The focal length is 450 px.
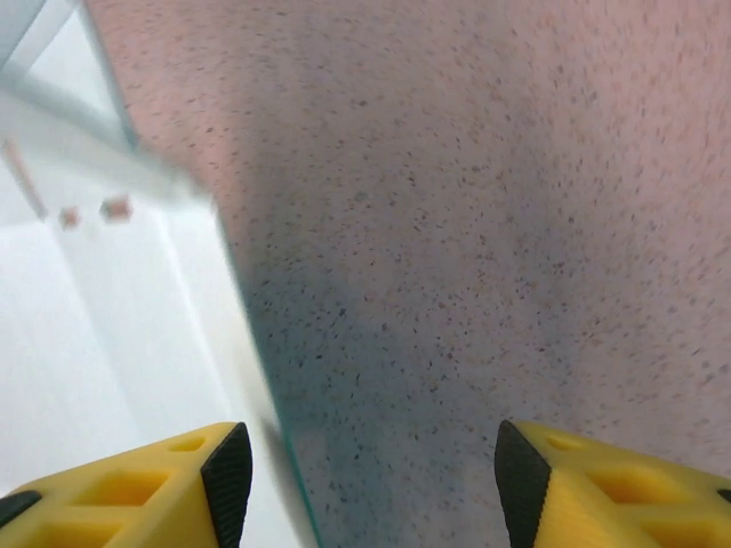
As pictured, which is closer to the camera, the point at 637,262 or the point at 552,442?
the point at 552,442

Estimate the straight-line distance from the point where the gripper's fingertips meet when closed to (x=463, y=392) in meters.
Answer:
0.17

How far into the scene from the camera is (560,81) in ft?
0.90

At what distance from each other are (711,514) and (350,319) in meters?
0.21

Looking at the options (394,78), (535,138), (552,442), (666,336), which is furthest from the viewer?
(394,78)

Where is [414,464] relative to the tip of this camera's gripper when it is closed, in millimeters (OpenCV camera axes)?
(24, 67, 152)

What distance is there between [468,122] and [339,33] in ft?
0.36

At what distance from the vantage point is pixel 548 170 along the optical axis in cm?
26.5

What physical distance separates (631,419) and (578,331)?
0.171ft

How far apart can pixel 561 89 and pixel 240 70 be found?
0.21 m

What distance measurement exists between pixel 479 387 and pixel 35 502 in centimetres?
21.7

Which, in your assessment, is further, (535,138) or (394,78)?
(394,78)

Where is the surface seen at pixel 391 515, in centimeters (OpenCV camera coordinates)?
(1.3, 12.9, 24.2)

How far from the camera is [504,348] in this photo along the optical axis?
0.25 m

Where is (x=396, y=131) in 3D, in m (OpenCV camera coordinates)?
(0.019, -0.093, 0.283)

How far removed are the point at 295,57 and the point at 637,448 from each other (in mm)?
314

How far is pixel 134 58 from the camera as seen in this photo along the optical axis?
0.32m

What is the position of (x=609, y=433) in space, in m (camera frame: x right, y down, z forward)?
(0.128, 0.082, 0.235)

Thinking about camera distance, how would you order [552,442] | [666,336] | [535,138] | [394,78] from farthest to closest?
[394,78] → [535,138] → [666,336] → [552,442]

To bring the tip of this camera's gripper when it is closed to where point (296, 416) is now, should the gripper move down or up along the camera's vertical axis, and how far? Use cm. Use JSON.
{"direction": "down", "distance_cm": 4.5}

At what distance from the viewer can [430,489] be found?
0.792ft

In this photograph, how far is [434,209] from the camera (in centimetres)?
27.0

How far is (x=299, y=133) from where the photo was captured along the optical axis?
0.958 ft

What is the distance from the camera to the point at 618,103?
26.7 centimetres

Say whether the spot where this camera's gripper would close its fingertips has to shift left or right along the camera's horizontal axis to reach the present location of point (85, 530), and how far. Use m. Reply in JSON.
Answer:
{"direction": "left", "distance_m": 0.039}

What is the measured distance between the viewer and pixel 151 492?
7.1 centimetres

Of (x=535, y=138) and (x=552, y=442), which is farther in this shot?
(x=535, y=138)
